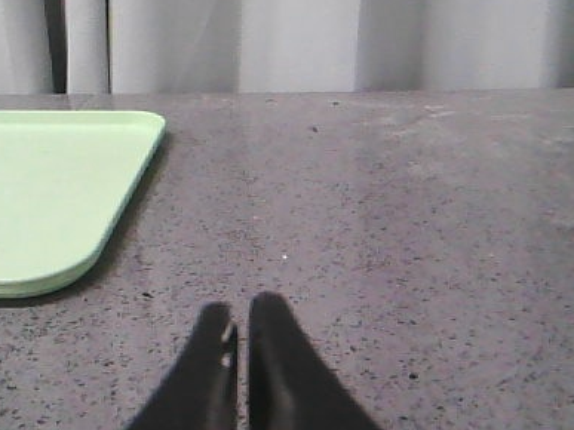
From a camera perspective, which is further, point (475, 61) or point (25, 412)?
point (475, 61)

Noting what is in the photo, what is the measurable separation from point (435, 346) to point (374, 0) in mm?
418

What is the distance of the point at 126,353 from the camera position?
0.976 feet

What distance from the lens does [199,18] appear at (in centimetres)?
65.6

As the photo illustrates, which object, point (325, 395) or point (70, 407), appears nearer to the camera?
point (325, 395)

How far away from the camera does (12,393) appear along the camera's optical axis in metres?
0.274

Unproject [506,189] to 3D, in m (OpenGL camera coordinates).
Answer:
(0.132, 0.016, -0.453)

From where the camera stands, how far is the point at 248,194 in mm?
445

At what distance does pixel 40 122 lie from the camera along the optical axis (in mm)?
563

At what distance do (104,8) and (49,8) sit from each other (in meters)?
0.060

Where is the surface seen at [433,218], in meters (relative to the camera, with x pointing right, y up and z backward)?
(0.081, -0.002, -0.413)

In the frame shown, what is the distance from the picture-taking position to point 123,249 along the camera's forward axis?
0.379 m

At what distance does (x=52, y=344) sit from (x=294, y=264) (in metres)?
0.122

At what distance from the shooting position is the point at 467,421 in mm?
264

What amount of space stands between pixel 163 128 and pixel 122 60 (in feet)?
0.547

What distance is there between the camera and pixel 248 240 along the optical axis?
1.274 feet

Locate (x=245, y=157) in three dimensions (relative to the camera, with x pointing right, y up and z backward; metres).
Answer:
(-0.029, 0.040, -0.505)

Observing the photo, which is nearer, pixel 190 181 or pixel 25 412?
pixel 25 412

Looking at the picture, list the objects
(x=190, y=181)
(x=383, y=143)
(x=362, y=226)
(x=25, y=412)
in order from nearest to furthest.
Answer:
(x=25, y=412) < (x=362, y=226) < (x=190, y=181) < (x=383, y=143)

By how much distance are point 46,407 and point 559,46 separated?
22.06 inches

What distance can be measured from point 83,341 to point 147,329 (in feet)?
0.087

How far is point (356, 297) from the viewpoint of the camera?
33.8 centimetres

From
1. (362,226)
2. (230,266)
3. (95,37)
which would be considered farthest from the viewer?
(95,37)
